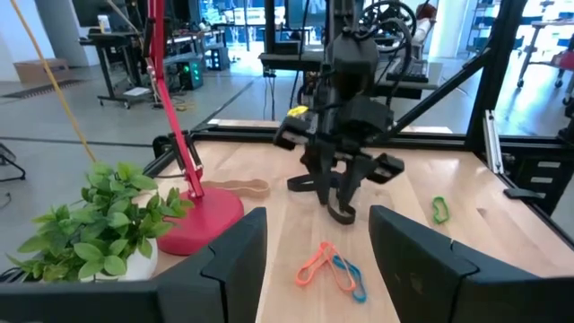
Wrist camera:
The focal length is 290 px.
Operator: From the camera's point of view, is the spot at column 226, row 45 or the spot at column 10, row 129 farther away?
A. the spot at column 10, row 129 B. the spot at column 226, row 45
Robot: B
Operator: The spot at column 33, row 140 and the spot at column 234, row 203: which one is nearer to the camera?
A. the spot at column 234, row 203 B. the spot at column 33, row 140
Robot: A
Operator: How far from the camera would you say the spot at column 412, row 69 is?
A. 0.79 metres B. 2.93 metres C. 1.22 metres D. 1.89 metres
Robot: C
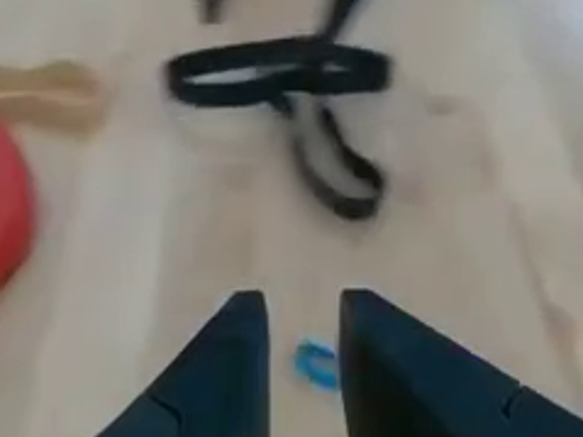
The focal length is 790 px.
Operator: From the camera's point of view, is the spot at column 513, row 267 or the spot at column 230, row 413 farther away?
A. the spot at column 513, row 267 B. the spot at column 230, row 413
Robot: A
Operator: The spot at column 376, row 223 and the spot at column 384, row 323: which one is nearer to the camera?
A. the spot at column 384, row 323 B. the spot at column 376, row 223
Robot: A
Operator: How far from the camera would you say the spot at column 308, row 108 is?
A. 0.75 metres B. 0.48 metres C. 1.18 metres
Robot: B
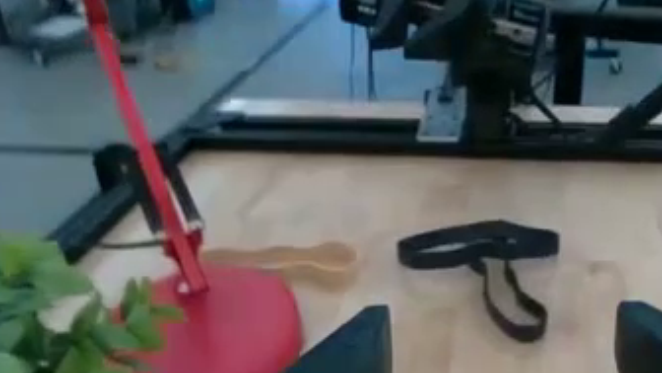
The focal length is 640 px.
Operator: From the camera's point of view, is the spot at column 432, row 20 or the spot at column 422, row 231 farther away?
A. the spot at column 432, row 20 B. the spot at column 422, row 231
Robot: B
Operator: The spot at column 225, row 235 and the spot at column 397, row 125: which one is nearer to the camera?
A. the spot at column 225, row 235 B. the spot at column 397, row 125
Robot: A
Operator: How far from the camera would you say the spot at column 499, row 245 is?
A. 1.07 metres B. 0.54 metres
Robot: B
